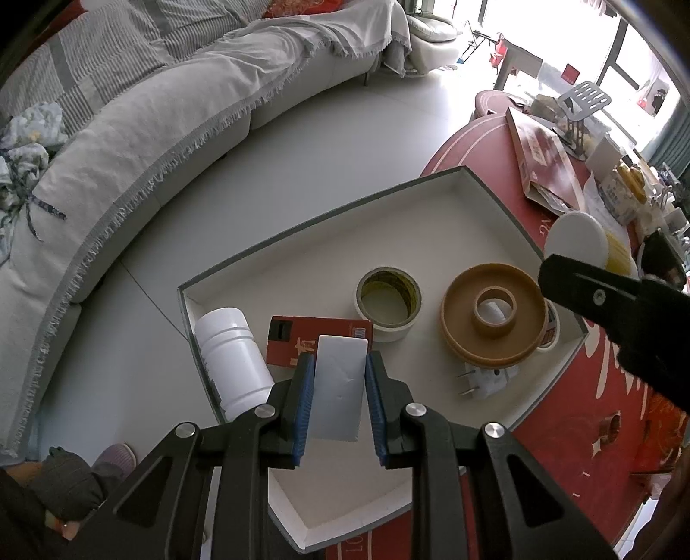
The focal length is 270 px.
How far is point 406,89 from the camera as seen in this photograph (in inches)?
47.92

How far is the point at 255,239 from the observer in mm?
761

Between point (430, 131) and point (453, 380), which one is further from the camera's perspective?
point (430, 131)

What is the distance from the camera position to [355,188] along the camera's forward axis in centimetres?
85.6

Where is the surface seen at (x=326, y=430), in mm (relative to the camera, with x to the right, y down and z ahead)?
(-6, 62, 109)

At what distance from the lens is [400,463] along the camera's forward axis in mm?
65

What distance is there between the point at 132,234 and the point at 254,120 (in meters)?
0.532

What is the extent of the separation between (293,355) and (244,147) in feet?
3.497

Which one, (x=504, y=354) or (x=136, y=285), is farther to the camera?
(x=136, y=285)

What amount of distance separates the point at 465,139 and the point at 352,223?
25.8 centimetres

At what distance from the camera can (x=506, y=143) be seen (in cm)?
31.9

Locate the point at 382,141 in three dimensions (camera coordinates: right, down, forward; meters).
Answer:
(0.183, -0.644, 0.973)

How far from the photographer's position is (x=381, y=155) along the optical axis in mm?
934

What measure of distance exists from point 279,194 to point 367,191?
0.298 m

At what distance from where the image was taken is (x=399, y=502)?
131 millimetres

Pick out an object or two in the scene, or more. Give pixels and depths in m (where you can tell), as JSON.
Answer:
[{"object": "grey-rimmed tray", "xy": [276, 235]}, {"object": "flat white block", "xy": [339, 388], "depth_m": 0.115}, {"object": "red box", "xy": [302, 336], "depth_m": 0.166}, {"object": "plain white bottle", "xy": [233, 358], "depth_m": 0.152}, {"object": "white plug adapter", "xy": [487, 381], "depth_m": 0.162}, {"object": "wide brown tape roll", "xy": [494, 315], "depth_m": 0.176}]

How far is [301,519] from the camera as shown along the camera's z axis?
139 millimetres

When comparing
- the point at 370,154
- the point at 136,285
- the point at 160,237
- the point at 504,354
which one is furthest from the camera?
the point at 370,154
